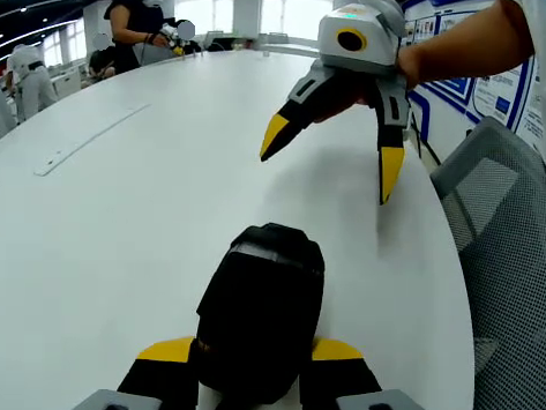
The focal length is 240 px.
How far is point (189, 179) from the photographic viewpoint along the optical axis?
266 millimetres

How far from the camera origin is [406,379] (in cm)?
12.1

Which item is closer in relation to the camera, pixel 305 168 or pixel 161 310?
pixel 161 310

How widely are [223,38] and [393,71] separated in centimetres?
196.8

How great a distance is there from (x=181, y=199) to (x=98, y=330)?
0.15 m

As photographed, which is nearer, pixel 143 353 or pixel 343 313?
pixel 143 353

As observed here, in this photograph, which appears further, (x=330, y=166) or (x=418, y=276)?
(x=330, y=166)

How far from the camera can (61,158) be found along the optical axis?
0.30 meters

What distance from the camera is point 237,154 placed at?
1.045 ft

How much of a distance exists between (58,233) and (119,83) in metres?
0.83

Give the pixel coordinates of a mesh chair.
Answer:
(523, 315)

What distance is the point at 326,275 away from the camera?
187mm

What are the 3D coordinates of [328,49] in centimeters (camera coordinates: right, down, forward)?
(5.3, -14.6, 19.0)

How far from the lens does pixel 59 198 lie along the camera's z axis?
223 mm

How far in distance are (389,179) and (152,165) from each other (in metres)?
0.27

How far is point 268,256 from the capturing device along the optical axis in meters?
0.08

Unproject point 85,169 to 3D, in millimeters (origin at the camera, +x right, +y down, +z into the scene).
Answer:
(-267, -59, 274)

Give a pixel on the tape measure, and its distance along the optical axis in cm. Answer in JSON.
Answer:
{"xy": [259, 306], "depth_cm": 7.7}

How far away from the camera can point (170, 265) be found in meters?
0.18
